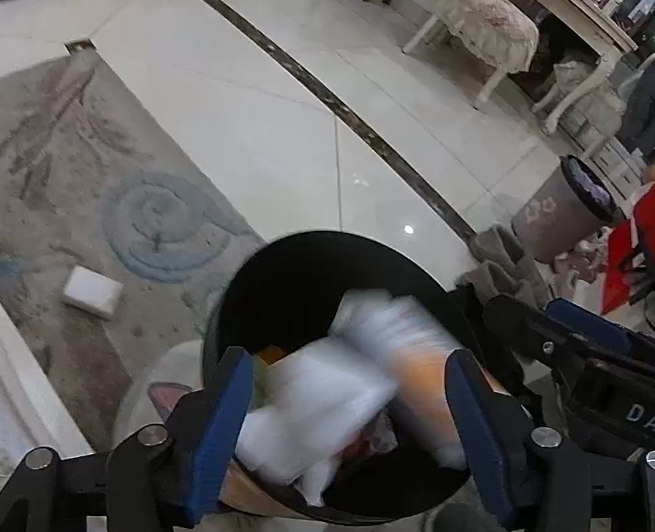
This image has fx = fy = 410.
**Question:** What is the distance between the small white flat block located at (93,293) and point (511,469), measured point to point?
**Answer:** 0.64 m.

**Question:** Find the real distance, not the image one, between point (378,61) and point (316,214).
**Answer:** 1.01 m.

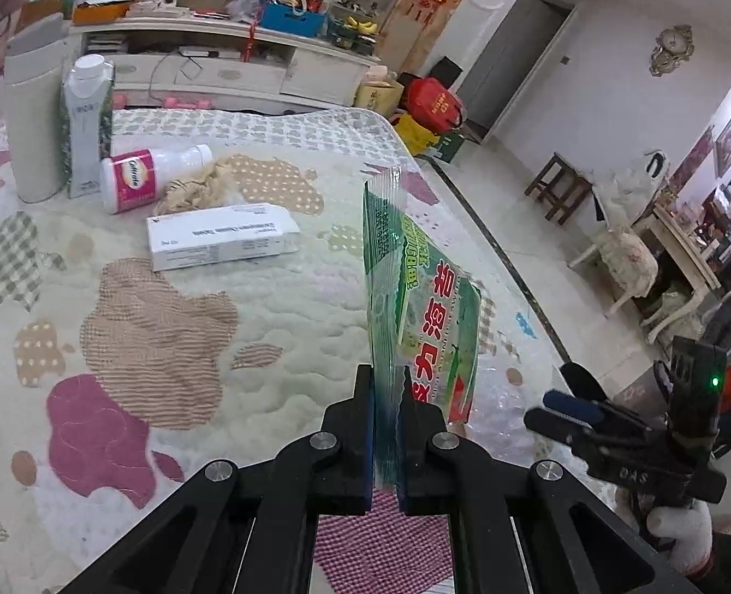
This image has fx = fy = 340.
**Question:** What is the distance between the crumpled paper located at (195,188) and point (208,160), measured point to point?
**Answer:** 0.04 m.

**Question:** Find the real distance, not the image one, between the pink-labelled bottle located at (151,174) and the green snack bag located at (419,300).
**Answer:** 0.25 m.

